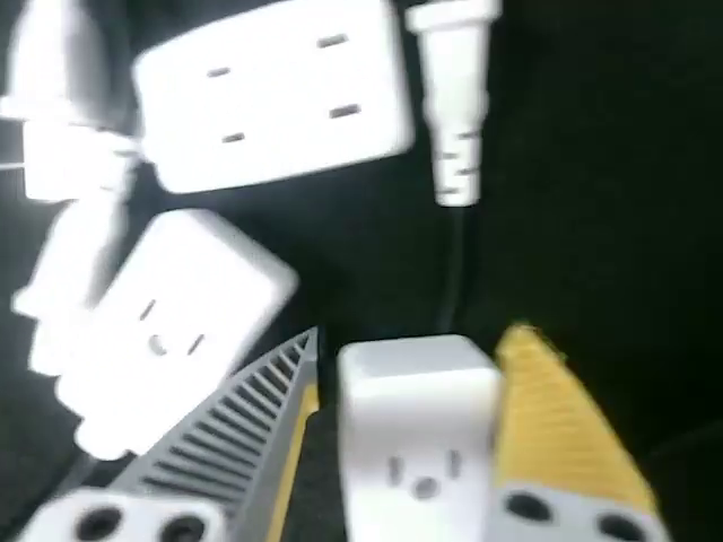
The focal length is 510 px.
How far into the scene is pixel column 246, row 437, counting from the camera? Roughly is fine.

94 millimetres

In three-dimensional space, how far apart are pixel column 593, row 255 and pixel column 246, row 437? Roughly is fine.

80 millimetres

How far away does pixel column 541, row 335 sit from the point where this was shot? Roughly is fine.

115 millimetres

From where this photo was taken, how far away is pixel column 51, row 262? Roughly is fine.

109 millimetres

Pixel column 583, row 479 nearer to the lens than pixel column 472, row 317? (Y/N)

Y

Can you tell how far pixel column 593, row 255 is from the camera? Roughly is fine.

111 millimetres

Let me know the depth of pixel column 402, row 447. Roughly is fine.

97 millimetres

Distance of pixel column 402, row 447 relative to pixel column 472, row 317? Roughly is fine.

34 millimetres

